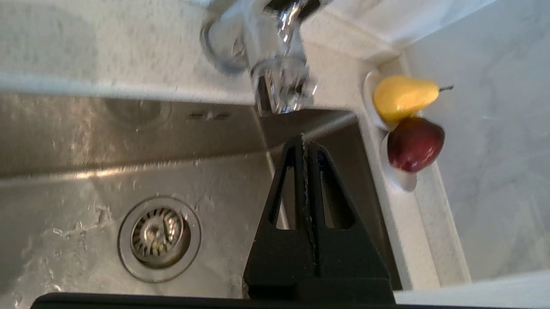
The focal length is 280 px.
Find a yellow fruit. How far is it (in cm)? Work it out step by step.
Location: (405, 93)
Endpoints: (396, 75), (415, 113)
Apparent size = √((415 − 396)² + (113 − 75)²) = 42 px
True size ≈ 6.7 cm
Distance from the camera = focal length × true size ÷ apparent size = 280 × 6.7 ÷ 42 = 44.7 cm
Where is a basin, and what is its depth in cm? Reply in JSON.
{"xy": [104, 157], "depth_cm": 32.4}
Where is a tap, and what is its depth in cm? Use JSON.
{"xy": [251, 39], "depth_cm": 21.2}
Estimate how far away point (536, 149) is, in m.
0.386
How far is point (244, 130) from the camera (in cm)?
38.1
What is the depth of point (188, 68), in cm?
23.2
